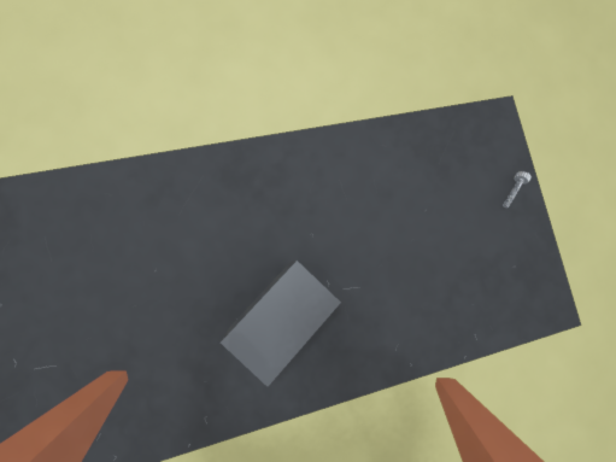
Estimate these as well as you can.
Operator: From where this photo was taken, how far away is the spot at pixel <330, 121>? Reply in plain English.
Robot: Roughly 25.5 centimeters.
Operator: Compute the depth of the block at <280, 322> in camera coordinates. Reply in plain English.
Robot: I'd estimate 18.3 centimeters.
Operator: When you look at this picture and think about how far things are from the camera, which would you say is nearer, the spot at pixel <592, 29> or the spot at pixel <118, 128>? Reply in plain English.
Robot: Pretty sure it's the spot at pixel <118, 128>.
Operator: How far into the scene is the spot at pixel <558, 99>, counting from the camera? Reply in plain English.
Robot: About 29.0 centimeters from the camera.
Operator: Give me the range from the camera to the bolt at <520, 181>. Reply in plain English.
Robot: Maybe 26.5 centimeters.
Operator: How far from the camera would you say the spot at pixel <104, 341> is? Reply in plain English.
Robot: 21.2 centimeters, roughly.
